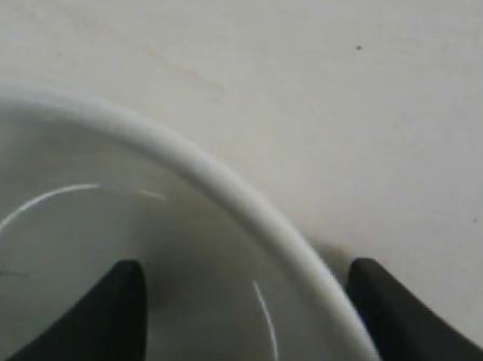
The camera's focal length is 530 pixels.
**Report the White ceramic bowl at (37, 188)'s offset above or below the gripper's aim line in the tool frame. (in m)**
Go 0.022 m up.

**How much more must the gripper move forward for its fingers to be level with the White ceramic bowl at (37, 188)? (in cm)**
The White ceramic bowl at (37, 188): 1.3 cm.

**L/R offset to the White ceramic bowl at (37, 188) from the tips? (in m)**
Looks like 0.048 m left.

